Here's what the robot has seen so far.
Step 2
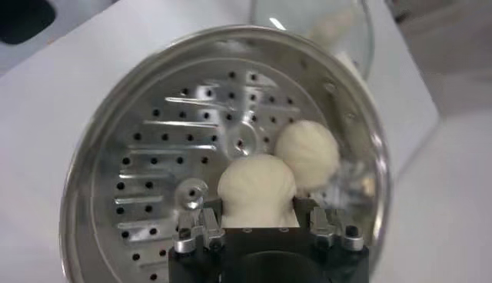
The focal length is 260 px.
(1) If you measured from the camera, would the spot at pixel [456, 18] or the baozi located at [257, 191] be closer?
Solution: The baozi located at [257, 191].
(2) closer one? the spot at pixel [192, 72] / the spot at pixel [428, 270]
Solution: The spot at pixel [192, 72].
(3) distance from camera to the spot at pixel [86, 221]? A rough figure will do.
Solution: About 21cm.
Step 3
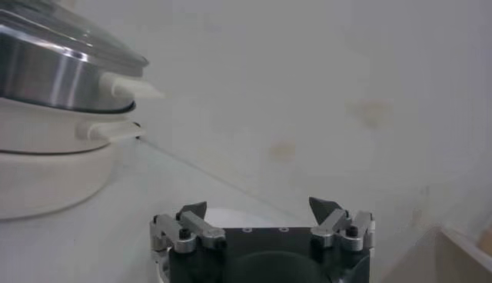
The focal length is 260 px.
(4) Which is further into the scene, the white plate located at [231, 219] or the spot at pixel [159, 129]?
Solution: The spot at pixel [159, 129].
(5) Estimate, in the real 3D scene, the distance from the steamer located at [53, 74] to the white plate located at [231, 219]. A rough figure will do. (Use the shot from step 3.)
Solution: About 35cm.
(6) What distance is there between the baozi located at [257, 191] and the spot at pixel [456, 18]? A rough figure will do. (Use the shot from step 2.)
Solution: About 131cm.
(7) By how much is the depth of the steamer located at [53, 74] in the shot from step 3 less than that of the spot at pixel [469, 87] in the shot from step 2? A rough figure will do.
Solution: 44cm.
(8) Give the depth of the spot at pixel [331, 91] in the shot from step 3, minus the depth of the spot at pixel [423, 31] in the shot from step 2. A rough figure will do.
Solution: -56cm.
